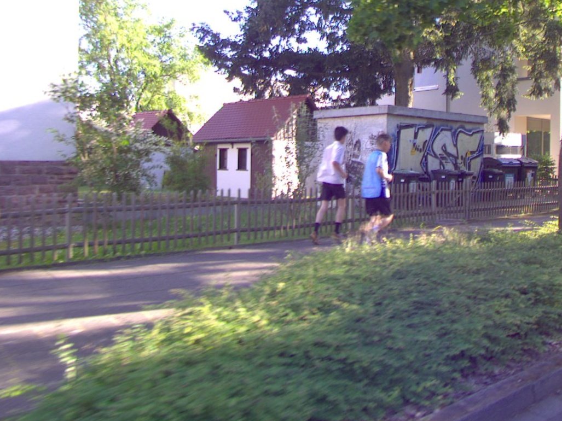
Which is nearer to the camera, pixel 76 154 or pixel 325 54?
pixel 76 154

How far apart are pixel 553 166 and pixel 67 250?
2030 centimetres

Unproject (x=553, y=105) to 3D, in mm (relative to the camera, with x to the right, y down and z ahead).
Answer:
(12465, -4587, 23874)

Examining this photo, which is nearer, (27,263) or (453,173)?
(27,263)

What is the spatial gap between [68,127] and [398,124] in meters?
8.49

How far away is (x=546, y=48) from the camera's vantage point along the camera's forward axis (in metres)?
19.0

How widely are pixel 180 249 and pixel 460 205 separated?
6.83m

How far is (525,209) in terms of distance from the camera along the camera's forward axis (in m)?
13.8

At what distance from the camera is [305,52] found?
21.8 m

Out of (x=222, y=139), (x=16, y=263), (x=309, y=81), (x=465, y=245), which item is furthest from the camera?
(x=309, y=81)

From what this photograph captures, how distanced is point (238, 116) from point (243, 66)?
239cm

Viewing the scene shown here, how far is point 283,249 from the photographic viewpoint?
820 centimetres

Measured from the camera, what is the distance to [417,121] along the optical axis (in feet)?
50.6

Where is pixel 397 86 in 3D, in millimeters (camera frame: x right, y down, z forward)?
(4507, -4595, 20425)

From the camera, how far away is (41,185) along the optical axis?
1059 cm

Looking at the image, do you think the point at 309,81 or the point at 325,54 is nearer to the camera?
the point at 325,54

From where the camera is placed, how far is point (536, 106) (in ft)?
82.4

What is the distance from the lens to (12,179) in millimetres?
10224

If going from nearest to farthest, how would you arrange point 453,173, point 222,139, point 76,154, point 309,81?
1. point 76,154
2. point 453,173
3. point 222,139
4. point 309,81

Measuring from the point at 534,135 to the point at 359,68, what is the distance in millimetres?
11622

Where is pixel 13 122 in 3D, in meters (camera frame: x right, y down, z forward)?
(-4.90, -1.57, 10.18)

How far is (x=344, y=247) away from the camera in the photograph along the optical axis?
27.7 feet

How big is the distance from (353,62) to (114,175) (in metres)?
11.2
